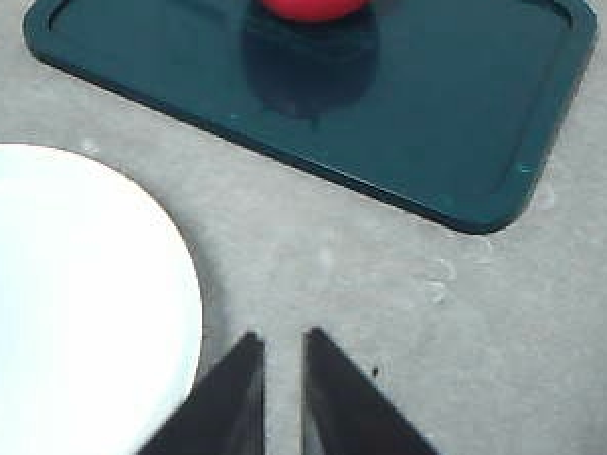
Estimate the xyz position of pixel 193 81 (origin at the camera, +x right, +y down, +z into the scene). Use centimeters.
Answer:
(-5.5, -7.2, 44.7)

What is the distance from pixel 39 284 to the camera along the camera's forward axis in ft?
1.253

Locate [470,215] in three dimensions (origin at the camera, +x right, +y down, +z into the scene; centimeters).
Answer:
(7.3, -0.6, 40.3)

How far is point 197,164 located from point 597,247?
0.602ft

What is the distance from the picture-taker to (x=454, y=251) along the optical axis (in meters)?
0.403

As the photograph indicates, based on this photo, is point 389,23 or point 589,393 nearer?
point 589,393

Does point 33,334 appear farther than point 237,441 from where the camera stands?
Yes

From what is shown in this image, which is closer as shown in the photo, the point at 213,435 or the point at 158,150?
the point at 213,435

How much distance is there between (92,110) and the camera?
44.1cm

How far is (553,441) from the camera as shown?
35.8 centimetres

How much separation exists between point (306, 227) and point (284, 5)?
0.115 meters

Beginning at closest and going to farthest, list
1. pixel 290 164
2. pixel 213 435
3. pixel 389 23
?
pixel 213 435
pixel 290 164
pixel 389 23

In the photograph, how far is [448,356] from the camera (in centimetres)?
37.6

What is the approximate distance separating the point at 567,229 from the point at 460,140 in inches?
2.48

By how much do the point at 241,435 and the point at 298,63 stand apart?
0.374 meters

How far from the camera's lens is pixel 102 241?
0.391 metres

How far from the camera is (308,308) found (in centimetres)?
38.6

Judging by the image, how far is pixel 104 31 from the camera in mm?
464

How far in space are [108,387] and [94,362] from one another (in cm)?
1.2

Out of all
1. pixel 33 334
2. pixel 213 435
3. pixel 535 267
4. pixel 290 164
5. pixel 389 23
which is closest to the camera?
pixel 213 435

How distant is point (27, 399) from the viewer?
0.355 m

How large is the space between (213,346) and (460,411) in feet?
0.329

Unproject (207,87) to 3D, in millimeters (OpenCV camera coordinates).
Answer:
(-48, -69, 445)
